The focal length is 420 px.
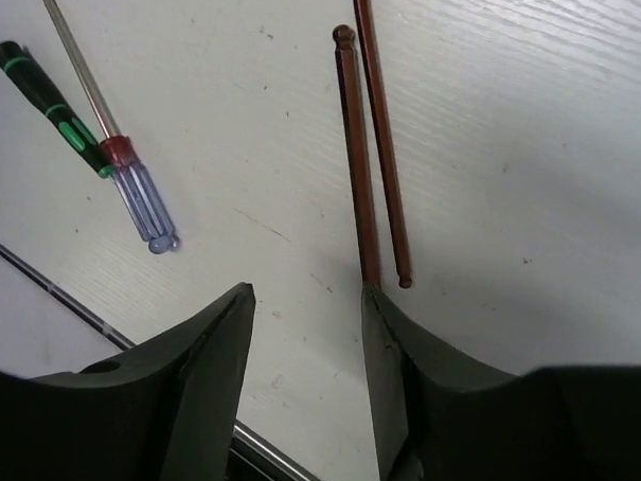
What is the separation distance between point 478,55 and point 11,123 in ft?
1.019

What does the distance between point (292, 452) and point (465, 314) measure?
169mm

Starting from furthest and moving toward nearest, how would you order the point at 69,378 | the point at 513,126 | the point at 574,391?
the point at 513,126 > the point at 69,378 > the point at 574,391

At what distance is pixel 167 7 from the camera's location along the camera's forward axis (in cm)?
20.9

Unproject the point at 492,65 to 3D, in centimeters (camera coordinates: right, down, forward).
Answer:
(6.5, -6.7, 15.7)

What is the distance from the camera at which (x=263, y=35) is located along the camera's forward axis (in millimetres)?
192

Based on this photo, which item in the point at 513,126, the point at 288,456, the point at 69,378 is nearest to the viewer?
the point at 69,378

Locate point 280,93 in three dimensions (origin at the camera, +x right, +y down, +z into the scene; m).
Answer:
(-0.019, -0.070, 0.199)

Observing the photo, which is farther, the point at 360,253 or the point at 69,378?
the point at 360,253

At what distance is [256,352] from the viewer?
0.267 metres

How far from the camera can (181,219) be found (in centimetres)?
25.4

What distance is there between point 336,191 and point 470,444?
161 millimetres

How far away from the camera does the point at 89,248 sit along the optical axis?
305mm

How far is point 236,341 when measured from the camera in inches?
4.85

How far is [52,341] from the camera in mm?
375

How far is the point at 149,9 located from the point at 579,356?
266 mm

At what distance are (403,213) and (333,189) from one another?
3.6cm

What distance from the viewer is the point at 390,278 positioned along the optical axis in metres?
0.206

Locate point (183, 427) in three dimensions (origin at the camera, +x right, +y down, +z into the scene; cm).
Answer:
(-2.6, 3.6, 7.8)

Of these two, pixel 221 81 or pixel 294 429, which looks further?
pixel 294 429

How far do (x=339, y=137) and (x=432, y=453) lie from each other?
0.508ft

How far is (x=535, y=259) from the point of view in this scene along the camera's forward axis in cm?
17.4

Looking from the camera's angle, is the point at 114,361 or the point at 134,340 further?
the point at 134,340
